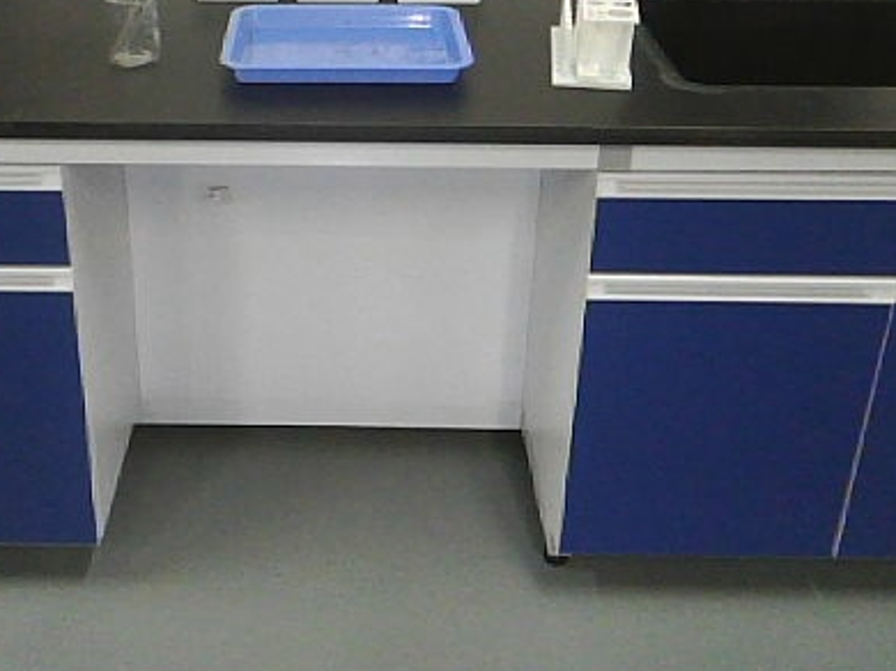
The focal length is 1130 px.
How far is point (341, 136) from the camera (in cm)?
137.8
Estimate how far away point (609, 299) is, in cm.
146.1
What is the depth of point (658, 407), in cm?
154.0
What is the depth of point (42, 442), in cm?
160.1
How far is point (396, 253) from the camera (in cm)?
182.1
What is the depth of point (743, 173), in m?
1.39
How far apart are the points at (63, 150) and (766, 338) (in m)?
0.95
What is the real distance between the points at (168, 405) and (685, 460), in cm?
87.1
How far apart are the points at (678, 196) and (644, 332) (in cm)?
19.8
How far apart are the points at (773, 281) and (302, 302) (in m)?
0.75
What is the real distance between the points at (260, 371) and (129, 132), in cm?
70.2
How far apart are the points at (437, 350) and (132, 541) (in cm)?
58.3
